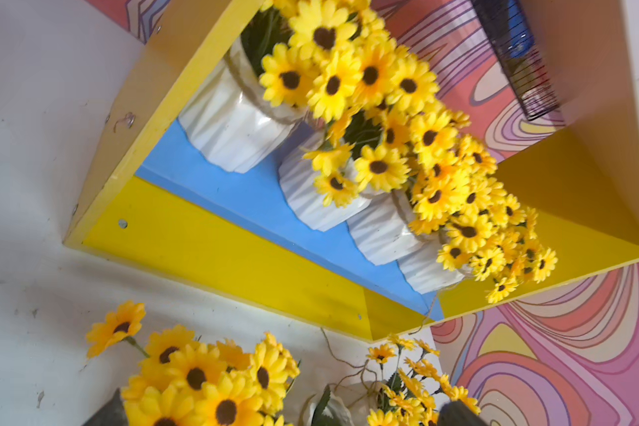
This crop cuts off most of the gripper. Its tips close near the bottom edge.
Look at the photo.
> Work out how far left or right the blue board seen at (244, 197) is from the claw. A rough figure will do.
left by 3 centimetres
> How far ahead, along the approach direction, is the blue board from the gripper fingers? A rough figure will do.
22 centimetres
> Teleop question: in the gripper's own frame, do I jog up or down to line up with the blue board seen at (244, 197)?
down
